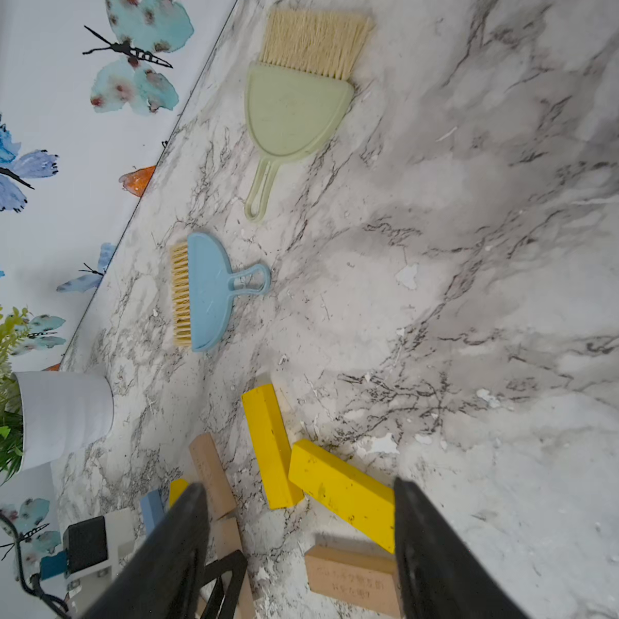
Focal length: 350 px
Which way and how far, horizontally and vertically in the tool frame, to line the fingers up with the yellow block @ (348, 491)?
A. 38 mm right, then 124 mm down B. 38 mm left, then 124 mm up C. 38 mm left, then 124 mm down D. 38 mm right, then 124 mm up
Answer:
A
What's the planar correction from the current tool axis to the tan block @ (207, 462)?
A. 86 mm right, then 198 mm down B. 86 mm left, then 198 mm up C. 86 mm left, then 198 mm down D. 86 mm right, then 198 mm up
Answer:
C
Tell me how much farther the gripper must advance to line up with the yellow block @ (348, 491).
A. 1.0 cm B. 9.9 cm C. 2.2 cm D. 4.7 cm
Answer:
B
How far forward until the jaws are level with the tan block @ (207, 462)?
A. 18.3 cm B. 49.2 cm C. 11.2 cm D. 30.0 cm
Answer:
A
